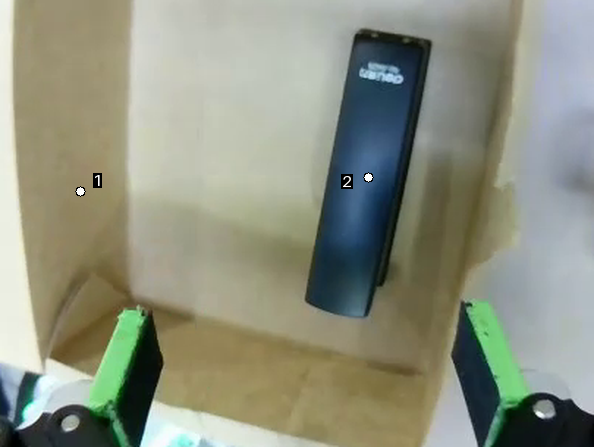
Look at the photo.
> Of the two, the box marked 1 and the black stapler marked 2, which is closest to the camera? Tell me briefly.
That's the black stapler.
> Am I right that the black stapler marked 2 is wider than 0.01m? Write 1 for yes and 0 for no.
1
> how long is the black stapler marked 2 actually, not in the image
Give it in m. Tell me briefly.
Approximately 0.119m.
